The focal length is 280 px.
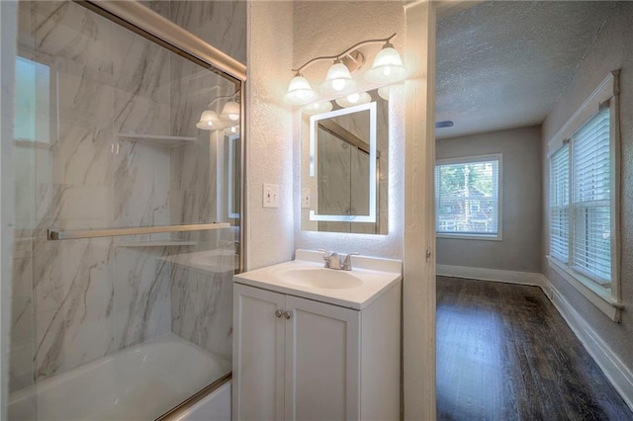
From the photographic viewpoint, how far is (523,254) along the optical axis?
408cm

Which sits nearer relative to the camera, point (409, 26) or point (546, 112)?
point (409, 26)

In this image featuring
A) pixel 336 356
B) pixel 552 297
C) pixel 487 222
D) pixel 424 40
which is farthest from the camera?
pixel 487 222

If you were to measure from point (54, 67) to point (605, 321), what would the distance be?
376cm

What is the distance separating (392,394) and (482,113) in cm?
361

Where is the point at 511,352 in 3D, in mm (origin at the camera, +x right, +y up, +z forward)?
(1505, -1094, 2119)

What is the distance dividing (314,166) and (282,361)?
103 cm

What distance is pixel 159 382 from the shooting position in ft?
4.81

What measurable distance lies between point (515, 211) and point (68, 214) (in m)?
5.06

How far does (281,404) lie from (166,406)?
570 millimetres

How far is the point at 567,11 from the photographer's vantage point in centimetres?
181

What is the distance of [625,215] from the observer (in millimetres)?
1752

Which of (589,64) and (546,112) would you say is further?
(546,112)

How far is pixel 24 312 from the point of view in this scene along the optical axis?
3.69 ft

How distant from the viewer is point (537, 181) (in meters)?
3.99

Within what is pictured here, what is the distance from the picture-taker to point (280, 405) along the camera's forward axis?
1130 mm

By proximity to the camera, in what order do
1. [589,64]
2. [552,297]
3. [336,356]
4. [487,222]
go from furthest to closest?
[487,222], [552,297], [589,64], [336,356]

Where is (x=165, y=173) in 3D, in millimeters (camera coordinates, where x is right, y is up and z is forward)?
(-948, 233, 1729)

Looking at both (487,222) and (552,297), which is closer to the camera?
(552,297)

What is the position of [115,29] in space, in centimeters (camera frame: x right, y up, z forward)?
(-95, 86, 130)

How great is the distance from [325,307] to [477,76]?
2776mm

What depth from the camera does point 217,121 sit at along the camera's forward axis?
1.55 m

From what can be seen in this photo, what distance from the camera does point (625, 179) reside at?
1754mm
